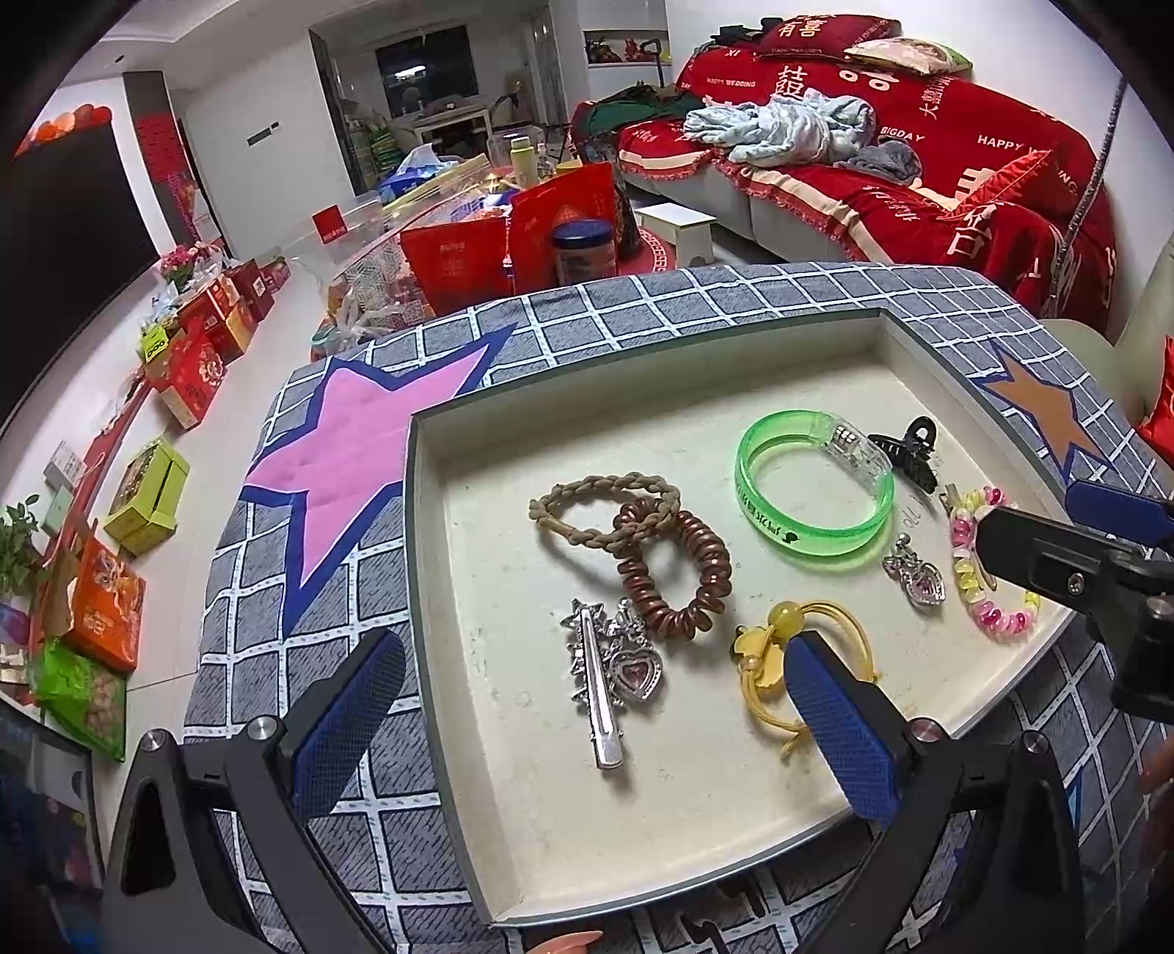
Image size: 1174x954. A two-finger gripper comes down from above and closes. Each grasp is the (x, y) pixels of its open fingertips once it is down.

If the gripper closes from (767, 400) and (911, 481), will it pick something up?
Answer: No

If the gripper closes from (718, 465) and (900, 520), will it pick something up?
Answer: Yes

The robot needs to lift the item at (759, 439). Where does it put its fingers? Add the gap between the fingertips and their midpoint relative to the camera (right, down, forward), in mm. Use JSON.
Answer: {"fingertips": [[724, 447], [898, 525]], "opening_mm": 90, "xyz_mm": [99, -8, 186]}

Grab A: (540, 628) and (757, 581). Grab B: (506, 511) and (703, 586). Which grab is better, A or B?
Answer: A

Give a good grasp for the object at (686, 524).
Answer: [[548, 580], [737, 531]]

